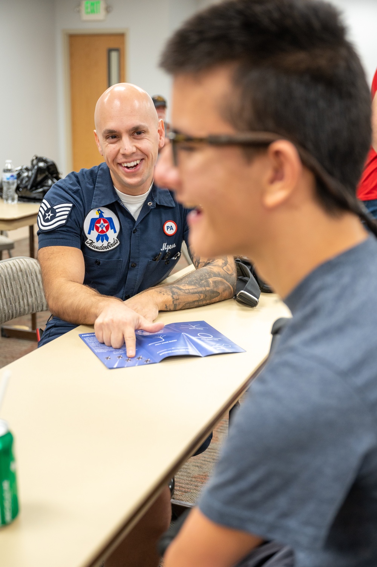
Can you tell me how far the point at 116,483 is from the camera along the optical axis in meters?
0.81

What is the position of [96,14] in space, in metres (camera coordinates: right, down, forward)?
(-1.29, -3.75, 7.27)

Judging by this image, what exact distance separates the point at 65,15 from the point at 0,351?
603 centimetres

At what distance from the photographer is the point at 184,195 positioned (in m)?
0.66

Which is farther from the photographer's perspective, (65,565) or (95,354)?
(95,354)

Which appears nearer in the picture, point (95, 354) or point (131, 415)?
point (131, 415)

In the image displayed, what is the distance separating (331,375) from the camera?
0.49 metres

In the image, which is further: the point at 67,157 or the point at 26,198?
the point at 67,157

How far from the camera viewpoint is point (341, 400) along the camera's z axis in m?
0.49

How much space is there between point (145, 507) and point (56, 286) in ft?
3.06

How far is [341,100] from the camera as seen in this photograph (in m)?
0.59

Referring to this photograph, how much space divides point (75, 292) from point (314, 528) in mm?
1163

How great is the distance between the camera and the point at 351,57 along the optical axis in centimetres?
61

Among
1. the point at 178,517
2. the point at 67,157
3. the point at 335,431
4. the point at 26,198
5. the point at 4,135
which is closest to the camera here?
the point at 335,431

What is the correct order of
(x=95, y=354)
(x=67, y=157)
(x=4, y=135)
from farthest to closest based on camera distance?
(x=67, y=157) > (x=4, y=135) > (x=95, y=354)

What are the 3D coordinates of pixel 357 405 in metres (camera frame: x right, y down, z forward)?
(0.16, 0.11, 0.49)

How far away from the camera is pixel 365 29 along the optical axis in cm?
673

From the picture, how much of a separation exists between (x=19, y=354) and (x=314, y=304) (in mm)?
2862

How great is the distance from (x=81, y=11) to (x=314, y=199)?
787 centimetres

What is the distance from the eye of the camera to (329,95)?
0.58m

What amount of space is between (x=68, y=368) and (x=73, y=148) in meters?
7.36

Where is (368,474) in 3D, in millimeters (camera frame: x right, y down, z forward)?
(179, 189, 518)

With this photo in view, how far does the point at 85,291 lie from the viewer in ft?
5.12
